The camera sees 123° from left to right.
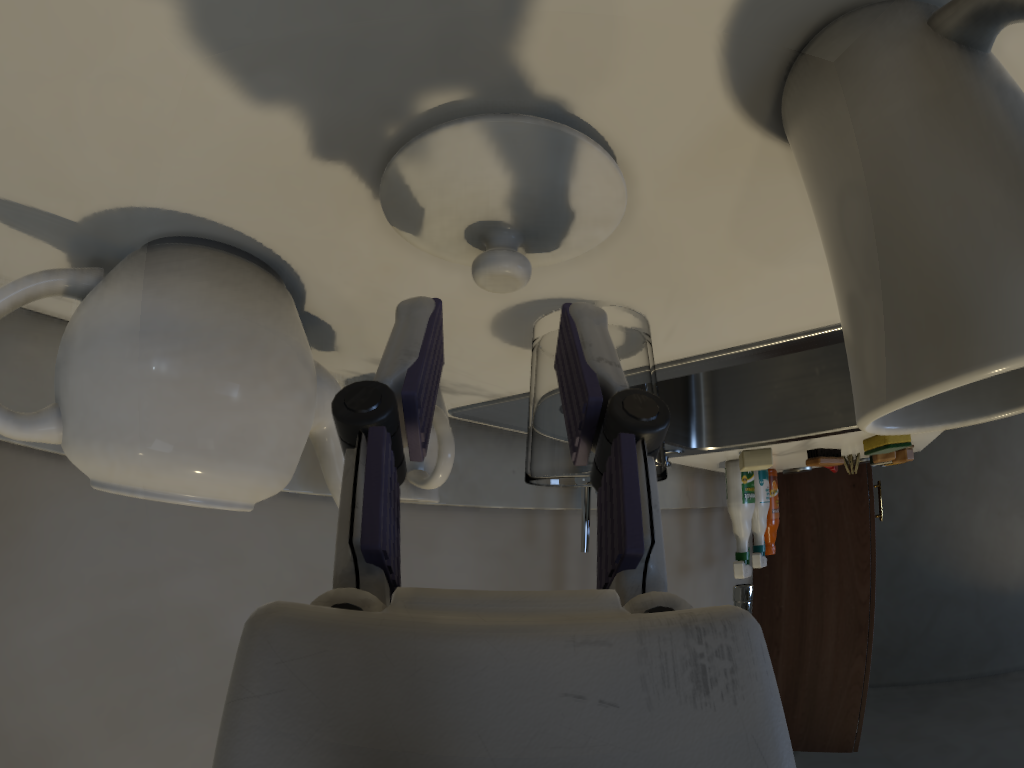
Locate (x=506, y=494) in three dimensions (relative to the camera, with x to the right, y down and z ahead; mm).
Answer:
(-7, 137, 581)

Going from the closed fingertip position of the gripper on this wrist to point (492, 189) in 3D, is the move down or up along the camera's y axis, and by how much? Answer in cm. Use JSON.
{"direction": "up", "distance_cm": 5.1}

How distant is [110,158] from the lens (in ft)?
0.388

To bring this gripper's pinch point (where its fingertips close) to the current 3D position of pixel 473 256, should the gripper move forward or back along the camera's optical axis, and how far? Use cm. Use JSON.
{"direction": "forward", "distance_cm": 3.3}

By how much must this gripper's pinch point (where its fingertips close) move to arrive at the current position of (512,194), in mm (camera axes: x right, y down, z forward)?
(3, -50, -1)

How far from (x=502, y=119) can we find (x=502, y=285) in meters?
0.053

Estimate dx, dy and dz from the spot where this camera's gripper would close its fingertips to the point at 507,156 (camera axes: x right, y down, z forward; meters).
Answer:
(0.002, -0.058, -0.011)

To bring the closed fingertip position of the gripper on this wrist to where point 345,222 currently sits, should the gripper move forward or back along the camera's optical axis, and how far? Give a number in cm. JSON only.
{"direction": "forward", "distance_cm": 4.2}

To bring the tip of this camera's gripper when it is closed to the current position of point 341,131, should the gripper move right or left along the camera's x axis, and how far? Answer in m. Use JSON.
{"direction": "left", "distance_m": 0.051}

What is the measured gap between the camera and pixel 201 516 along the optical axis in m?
0.320

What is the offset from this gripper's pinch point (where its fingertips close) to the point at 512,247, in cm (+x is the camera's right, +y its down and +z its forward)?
(0.3, -3.7, 1.2)

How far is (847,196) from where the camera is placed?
3.18 inches

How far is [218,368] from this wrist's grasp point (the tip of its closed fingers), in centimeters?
10.8

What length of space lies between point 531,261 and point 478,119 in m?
0.065

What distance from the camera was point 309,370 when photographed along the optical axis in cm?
20.7

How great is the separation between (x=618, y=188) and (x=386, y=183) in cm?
7.5

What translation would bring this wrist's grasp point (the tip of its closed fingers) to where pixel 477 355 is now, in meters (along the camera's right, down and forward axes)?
(-0.021, -0.013, 0.199)

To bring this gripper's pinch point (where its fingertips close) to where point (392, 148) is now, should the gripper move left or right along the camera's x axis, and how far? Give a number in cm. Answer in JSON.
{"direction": "left", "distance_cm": 3.6}

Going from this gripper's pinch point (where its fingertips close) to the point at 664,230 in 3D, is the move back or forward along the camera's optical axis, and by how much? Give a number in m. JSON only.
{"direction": "forward", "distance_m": 0.046}

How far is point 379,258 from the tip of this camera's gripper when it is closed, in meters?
0.104
